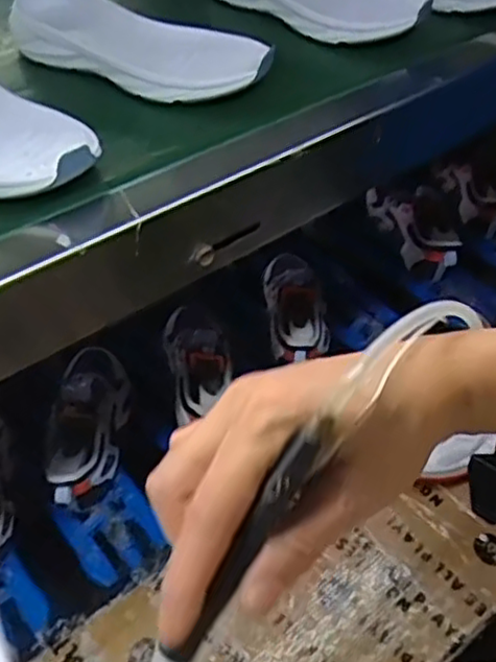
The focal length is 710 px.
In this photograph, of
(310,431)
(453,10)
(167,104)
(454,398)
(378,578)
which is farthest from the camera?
(378,578)

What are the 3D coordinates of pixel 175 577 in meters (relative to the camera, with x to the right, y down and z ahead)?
(-0.026, 0.088, 0.258)

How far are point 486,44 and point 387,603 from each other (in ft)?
1.701

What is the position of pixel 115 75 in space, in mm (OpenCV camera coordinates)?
(-100, -192, 537)

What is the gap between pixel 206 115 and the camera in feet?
1.797

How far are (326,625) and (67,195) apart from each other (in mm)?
444

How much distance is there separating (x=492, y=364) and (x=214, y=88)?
1.066ft

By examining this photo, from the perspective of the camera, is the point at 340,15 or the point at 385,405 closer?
the point at 385,405

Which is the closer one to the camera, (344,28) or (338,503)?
(338,503)

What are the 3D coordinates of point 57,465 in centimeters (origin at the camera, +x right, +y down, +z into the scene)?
(-18.1, 12.8, 68.9)

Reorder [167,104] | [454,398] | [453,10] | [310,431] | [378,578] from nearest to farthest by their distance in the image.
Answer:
[310,431] → [454,398] → [167,104] → [453,10] → [378,578]

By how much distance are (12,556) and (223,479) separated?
1.746 feet

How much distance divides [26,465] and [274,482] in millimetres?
618

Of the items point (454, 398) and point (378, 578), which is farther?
point (378, 578)

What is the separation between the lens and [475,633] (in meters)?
0.648

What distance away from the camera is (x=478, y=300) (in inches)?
35.73

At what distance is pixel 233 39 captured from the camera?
1.811ft

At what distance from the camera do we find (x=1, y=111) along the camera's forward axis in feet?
1.611

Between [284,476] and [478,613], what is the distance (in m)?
0.491

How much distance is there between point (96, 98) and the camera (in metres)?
0.550

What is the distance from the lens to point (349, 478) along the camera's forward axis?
0.271 m

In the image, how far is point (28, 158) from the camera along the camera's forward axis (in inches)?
18.27

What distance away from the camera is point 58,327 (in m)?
0.754
